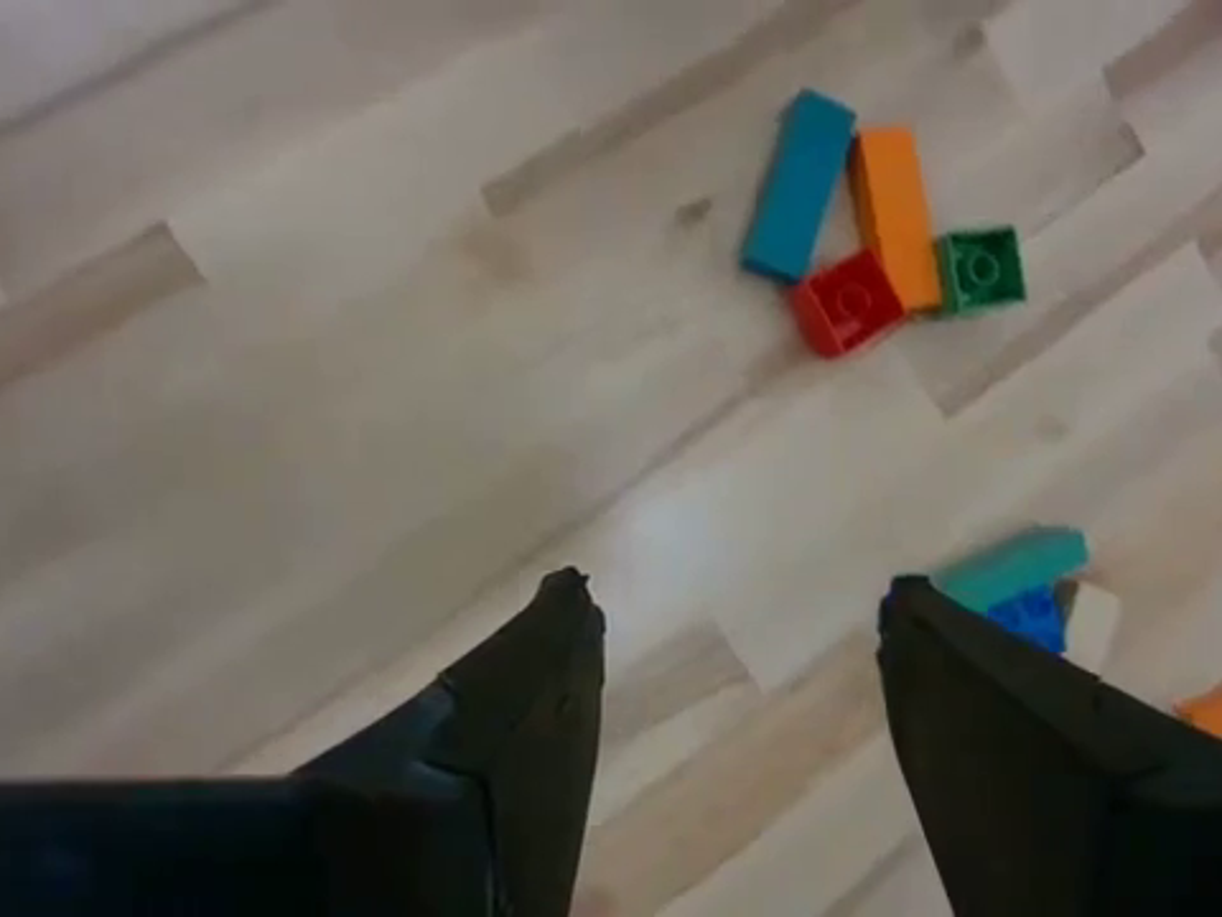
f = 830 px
Relative to the green block seen at (1045,556), is the small green cube seen at (981,266) up or down in the image?
A. up
B. down
A. up
Is the width of the red block seen at (846,304) shorter than 6.9 cm?
A. Yes
B. No
A. Yes
Which horizontal direction in the frame leads the green block seen at (1045,556) to the red block seen at (846,304)?
A. left
B. right
A. left
In terms of width, is the orange block seen at (884,169) larger than 5.8 cm?
A. No
B. Yes
A. No
Camera stays still; the orange block seen at (884,169) moves. Right or left to be horizontally centred?
A. left
B. right
A. left
Up or down in the image: which way must the red block seen at (846,304) move to reach the green block seen at (1045,556)?
A. down
B. up
A. down
